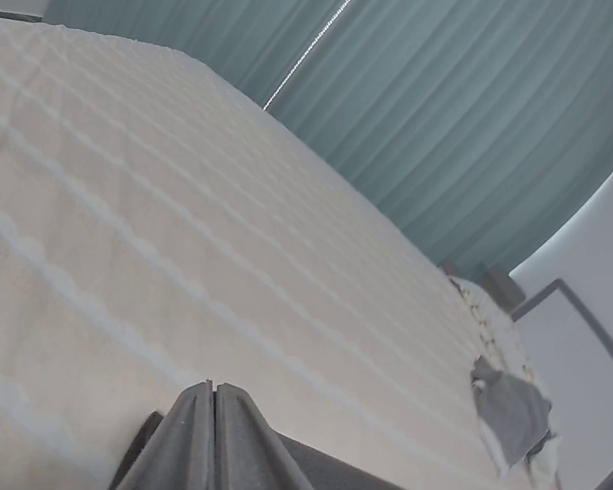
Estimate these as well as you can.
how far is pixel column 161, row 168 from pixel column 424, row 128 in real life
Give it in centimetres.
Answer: 148 centimetres
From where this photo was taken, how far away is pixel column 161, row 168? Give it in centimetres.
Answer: 32 centimetres
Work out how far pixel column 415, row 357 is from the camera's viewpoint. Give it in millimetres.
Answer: 507 millimetres
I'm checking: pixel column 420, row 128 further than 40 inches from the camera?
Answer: Yep
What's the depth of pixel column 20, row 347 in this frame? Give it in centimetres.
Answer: 11 centimetres
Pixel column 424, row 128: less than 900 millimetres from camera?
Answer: Nope
